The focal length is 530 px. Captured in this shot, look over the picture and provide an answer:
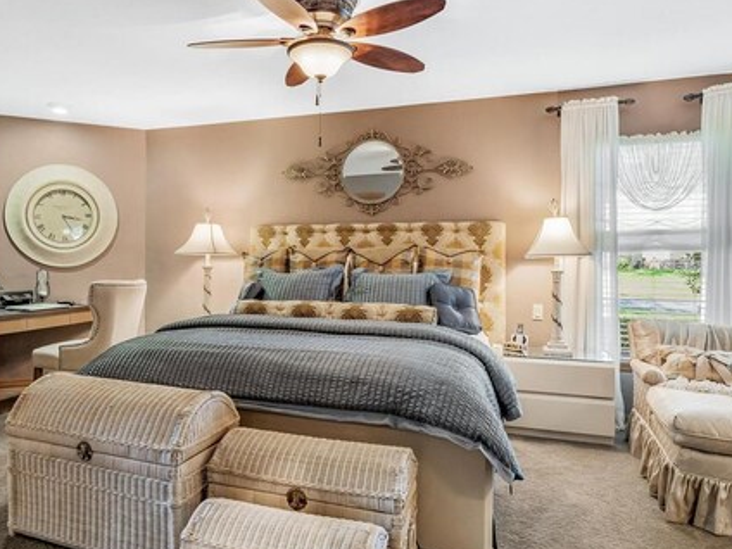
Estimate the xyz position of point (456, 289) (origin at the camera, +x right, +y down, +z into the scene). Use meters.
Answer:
(0.60, 0.10, 3.72)

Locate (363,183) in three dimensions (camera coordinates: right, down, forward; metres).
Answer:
(-0.04, -0.77, 4.56)

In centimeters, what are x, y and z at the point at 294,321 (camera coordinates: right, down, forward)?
(-41, 27, 295)

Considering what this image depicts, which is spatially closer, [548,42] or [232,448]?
[232,448]

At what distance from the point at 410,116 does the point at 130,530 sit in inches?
144

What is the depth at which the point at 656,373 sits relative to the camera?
10.5ft

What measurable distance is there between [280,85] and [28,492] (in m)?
3.05

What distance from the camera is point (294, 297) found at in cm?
379

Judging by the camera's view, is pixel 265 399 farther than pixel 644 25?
No

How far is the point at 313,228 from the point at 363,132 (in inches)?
36.7

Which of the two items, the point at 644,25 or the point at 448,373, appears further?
the point at 644,25

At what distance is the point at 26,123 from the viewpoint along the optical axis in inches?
175

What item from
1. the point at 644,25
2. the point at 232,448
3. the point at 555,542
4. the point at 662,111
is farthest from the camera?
the point at 662,111

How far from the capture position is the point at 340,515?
6.00 ft

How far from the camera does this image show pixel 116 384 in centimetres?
213

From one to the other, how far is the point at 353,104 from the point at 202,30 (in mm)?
1712

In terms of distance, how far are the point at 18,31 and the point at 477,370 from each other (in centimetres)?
308

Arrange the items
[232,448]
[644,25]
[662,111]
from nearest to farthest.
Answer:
1. [232,448]
2. [644,25]
3. [662,111]

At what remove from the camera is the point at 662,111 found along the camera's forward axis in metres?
4.02

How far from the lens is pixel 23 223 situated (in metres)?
4.44

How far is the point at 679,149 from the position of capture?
13.0 ft

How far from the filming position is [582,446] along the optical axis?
3580mm

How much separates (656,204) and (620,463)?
1860 mm
